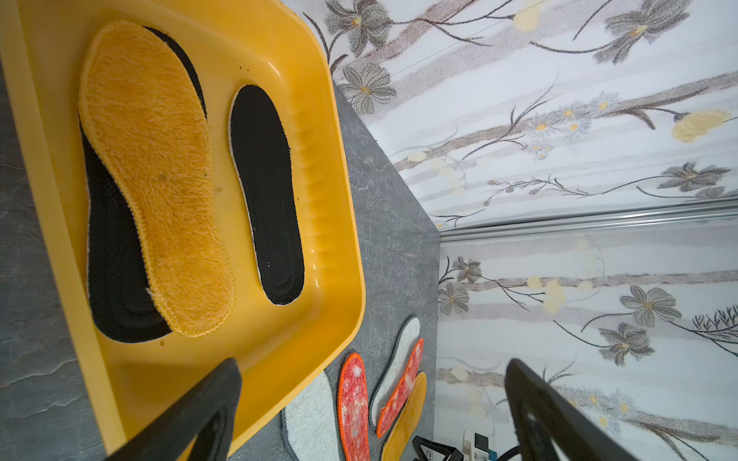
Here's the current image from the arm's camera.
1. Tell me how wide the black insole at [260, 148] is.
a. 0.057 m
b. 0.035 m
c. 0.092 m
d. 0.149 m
a
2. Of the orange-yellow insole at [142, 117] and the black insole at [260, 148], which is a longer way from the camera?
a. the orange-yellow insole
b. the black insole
b
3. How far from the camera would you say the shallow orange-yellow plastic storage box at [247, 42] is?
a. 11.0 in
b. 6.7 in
a
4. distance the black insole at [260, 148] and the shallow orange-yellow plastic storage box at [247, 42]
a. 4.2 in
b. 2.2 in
a
